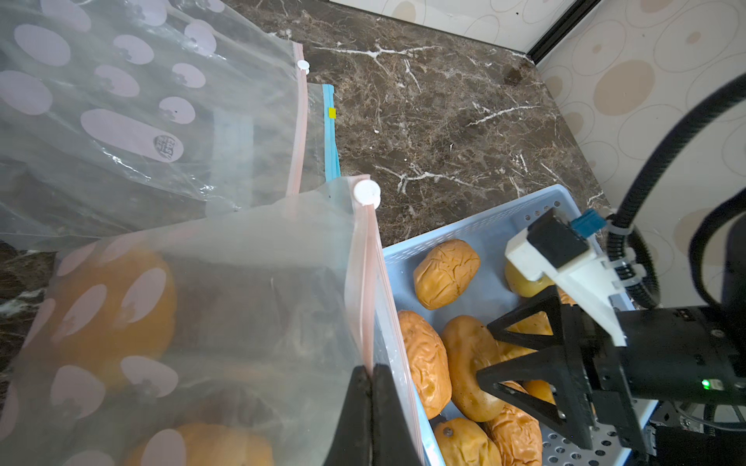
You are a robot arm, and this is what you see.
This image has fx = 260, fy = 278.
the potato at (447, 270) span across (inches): 2
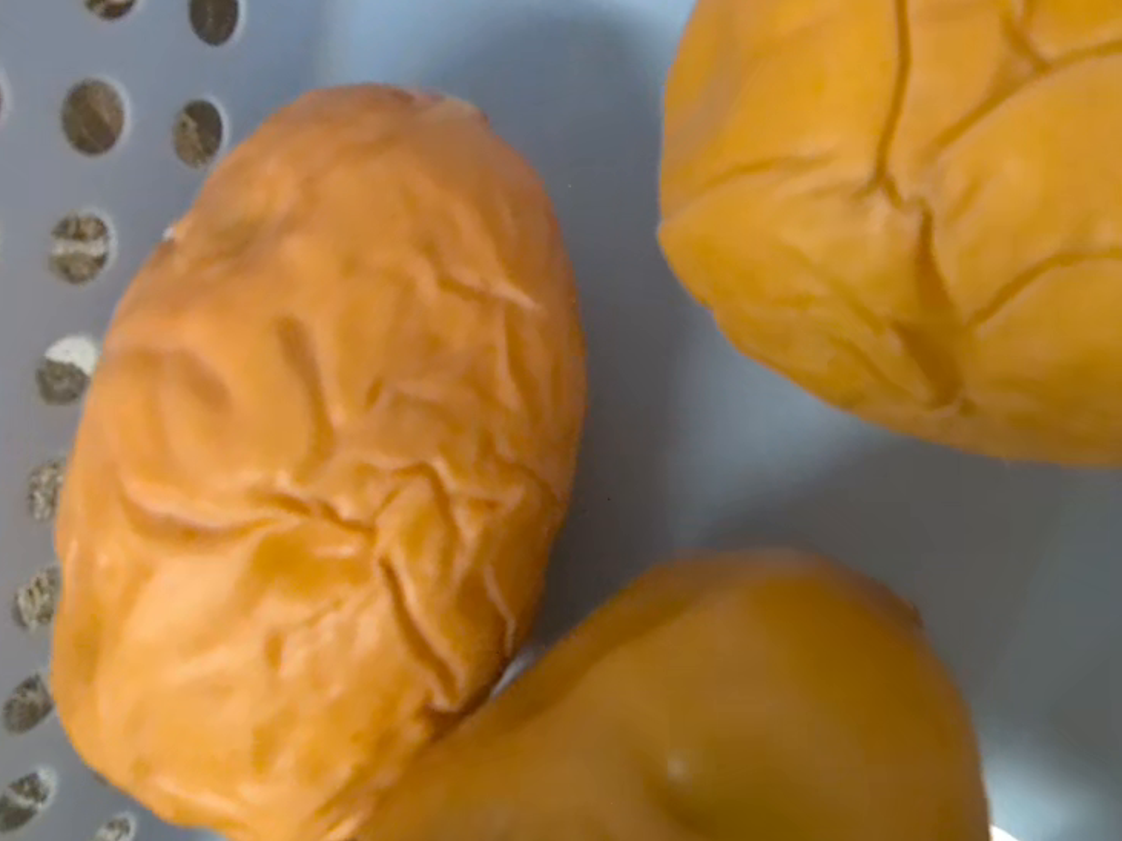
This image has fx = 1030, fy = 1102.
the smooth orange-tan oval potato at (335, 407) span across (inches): 2
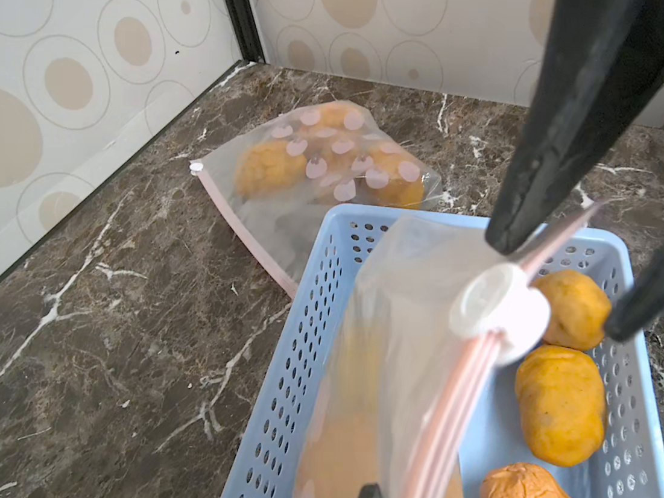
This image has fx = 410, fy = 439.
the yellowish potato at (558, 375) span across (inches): 2
